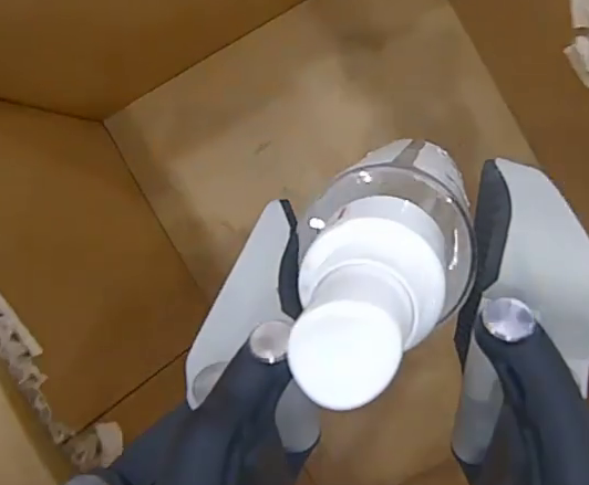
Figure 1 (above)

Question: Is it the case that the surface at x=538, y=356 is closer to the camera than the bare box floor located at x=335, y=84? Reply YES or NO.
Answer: YES

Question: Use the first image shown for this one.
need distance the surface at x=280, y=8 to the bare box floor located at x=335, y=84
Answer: approx. 5.4 cm

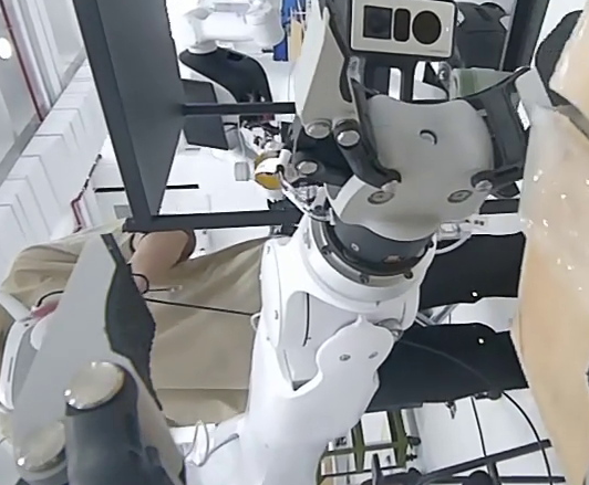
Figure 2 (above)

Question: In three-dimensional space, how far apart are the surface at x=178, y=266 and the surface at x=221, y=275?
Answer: approx. 8.3 cm

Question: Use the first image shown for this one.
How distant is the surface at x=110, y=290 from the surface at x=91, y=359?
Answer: approx. 4.3 cm

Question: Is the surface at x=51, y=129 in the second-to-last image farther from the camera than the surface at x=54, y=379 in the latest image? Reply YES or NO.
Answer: YES

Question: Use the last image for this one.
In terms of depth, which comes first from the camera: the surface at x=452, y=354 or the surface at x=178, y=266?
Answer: the surface at x=452, y=354

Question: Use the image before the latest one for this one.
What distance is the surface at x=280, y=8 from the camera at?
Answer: approx. 30.7 cm

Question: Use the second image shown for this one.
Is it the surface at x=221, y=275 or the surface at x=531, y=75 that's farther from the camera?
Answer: the surface at x=221, y=275

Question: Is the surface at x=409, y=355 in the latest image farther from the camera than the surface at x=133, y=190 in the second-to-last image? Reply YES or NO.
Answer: YES

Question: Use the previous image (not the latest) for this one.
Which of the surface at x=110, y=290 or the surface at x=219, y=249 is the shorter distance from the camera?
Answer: the surface at x=110, y=290

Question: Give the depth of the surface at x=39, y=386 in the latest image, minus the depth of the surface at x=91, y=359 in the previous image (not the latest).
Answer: -14.4 cm

